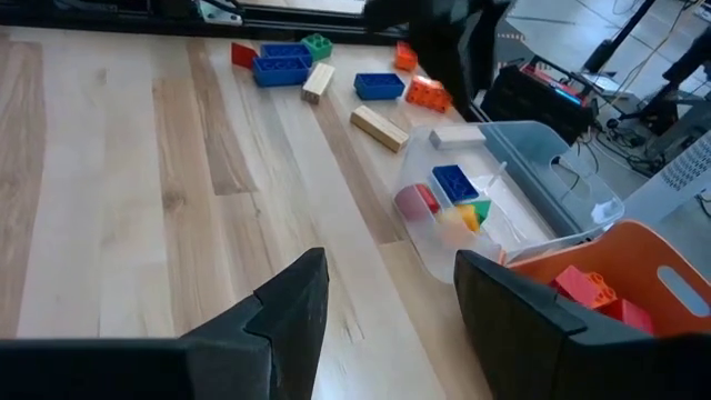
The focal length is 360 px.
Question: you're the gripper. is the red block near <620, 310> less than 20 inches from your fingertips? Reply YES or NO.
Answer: YES.

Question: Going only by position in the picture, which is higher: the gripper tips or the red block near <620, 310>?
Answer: The gripper tips are higher in the picture.

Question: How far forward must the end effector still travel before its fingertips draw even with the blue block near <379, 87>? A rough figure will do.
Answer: Looks like 41 centimeters.

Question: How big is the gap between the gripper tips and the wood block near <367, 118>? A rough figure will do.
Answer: About 36 centimeters straight-line.

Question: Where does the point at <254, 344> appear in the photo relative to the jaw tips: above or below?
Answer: The point at <254, 344> appears below the jaw tips in the photo.

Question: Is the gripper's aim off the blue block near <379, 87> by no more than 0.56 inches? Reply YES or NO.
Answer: NO.

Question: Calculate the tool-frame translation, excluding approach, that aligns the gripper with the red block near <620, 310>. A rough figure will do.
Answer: It's 22 centimeters to the right and 15 centimeters down.

